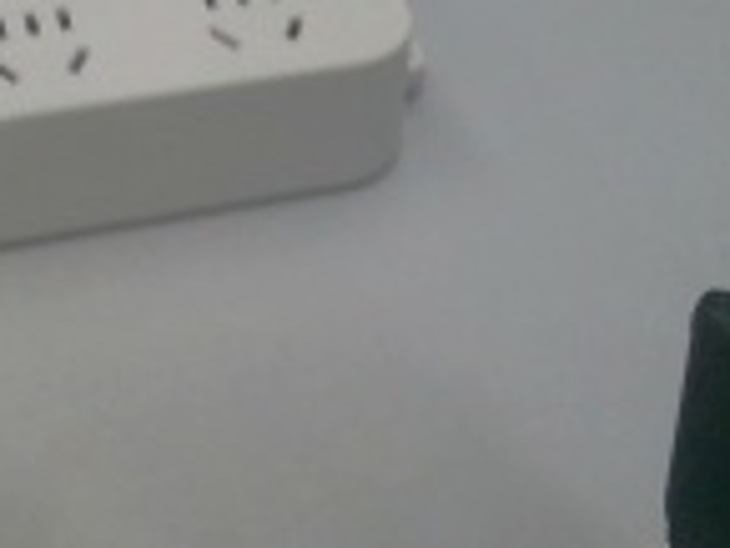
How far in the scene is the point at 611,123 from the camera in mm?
256

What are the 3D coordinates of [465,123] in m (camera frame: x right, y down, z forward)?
(0.021, -0.033, 0.251)

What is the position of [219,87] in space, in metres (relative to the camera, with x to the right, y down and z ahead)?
(-0.027, -0.034, 0.198)

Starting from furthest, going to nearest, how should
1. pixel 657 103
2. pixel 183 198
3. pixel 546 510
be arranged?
1. pixel 657 103
2. pixel 183 198
3. pixel 546 510

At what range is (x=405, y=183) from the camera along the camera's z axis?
0.234m

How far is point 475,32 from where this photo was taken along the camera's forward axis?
0.902 feet

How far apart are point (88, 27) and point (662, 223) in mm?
120

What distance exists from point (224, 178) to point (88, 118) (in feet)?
0.106

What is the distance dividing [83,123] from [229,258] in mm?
40

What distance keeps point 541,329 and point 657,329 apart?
21mm

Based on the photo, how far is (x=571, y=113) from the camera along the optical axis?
25.7 cm

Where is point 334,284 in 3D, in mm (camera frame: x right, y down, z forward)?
(-7, 2, 212)

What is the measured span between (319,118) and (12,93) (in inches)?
2.30

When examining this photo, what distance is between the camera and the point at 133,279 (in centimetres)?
20.5

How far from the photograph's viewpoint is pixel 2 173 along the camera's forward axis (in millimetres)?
193

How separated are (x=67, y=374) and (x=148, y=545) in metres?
0.037

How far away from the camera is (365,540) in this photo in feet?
0.572

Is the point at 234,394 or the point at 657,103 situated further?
the point at 657,103

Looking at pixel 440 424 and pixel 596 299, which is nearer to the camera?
pixel 440 424

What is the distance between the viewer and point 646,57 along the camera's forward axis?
0.276 metres

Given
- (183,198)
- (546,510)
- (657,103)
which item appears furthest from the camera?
(657,103)

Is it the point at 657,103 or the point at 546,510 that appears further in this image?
the point at 657,103

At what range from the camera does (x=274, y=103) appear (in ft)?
0.674
